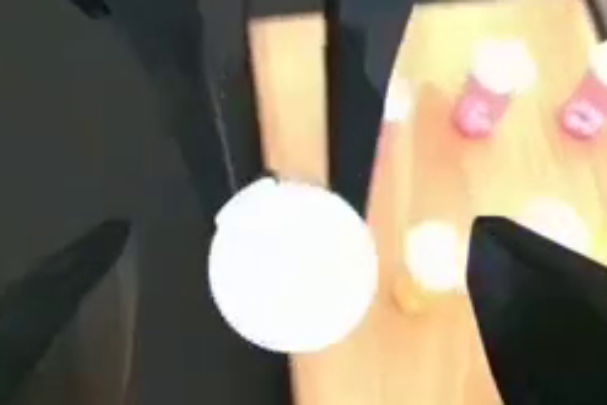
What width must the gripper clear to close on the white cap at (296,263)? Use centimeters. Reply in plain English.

Side to side, the width of the white cap at (296,263) is about 3.1 centimeters.

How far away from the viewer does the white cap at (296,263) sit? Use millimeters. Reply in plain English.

The white cap at (296,263) is at a depth of 144 millimeters.

